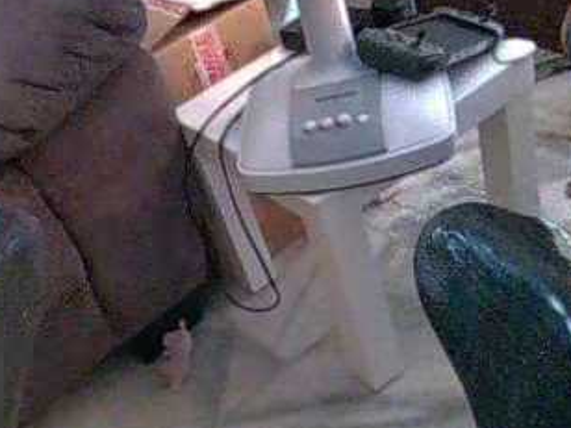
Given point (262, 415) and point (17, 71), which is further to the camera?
point (262, 415)

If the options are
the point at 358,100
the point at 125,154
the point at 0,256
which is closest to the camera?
the point at 0,256

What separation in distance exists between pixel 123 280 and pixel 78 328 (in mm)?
89

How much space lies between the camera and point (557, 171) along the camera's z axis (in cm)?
122.7

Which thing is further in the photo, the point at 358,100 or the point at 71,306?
the point at 71,306

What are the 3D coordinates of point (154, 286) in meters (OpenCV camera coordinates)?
(-0.191, 0.105, 1.069)

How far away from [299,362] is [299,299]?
123mm

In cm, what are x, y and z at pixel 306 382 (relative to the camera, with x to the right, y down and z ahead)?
(2.5, 23.3, 105.5)

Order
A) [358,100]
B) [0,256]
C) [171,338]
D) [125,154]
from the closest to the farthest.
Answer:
1. [0,256]
2. [358,100]
3. [125,154]
4. [171,338]

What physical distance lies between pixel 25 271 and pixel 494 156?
952 millimetres

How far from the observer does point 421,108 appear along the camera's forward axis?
2.680 feet

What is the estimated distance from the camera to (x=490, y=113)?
35.75 inches

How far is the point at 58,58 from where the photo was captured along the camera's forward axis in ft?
2.76

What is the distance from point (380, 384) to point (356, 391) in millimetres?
36

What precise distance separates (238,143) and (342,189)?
16.2 cm

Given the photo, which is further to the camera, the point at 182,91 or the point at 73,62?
the point at 182,91

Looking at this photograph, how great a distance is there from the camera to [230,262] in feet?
3.81

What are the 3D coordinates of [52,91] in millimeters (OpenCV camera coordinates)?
(-273, -143, 842)

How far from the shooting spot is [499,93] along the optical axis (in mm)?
908

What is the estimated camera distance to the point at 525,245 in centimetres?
8.6

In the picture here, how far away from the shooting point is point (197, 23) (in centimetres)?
107.1

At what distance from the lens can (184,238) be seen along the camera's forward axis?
1076 mm
